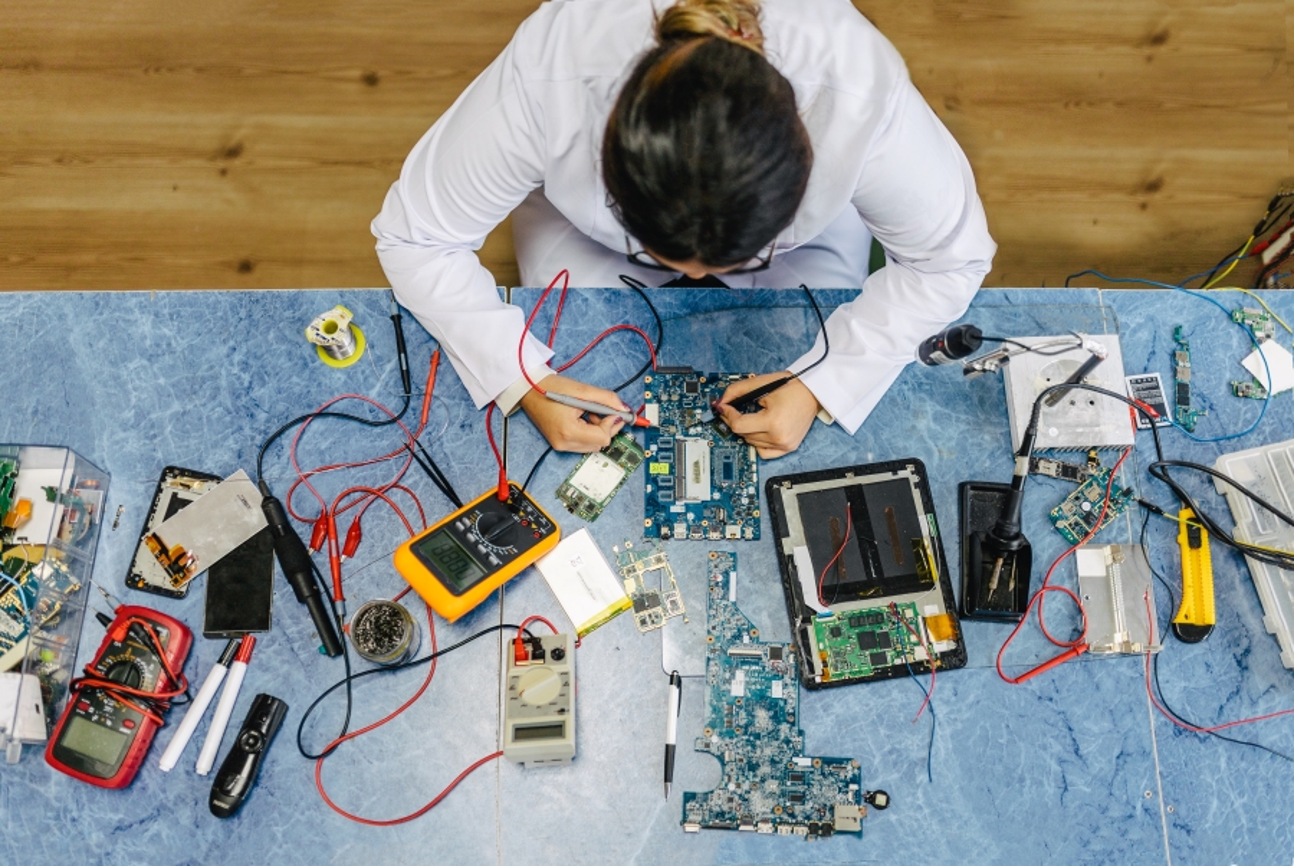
Prompt: What's the biggest dimension of the small red multimeter seen at 125,712?
Response: 0.185 m

Prompt: Estimate the small red multimeter seen at 125,712's real width, not how big it looks in the image.
Response: 0.096 m

